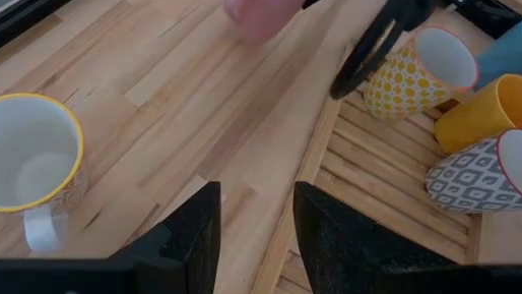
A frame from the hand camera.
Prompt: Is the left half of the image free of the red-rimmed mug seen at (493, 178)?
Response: yes

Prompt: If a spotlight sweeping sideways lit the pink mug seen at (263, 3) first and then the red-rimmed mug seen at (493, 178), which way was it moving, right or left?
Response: right

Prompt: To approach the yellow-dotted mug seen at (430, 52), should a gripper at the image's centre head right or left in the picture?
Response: right

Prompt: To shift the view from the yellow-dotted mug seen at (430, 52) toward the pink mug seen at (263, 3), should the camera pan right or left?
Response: left

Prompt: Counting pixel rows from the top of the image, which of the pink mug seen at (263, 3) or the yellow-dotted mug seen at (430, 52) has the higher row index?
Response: the yellow-dotted mug

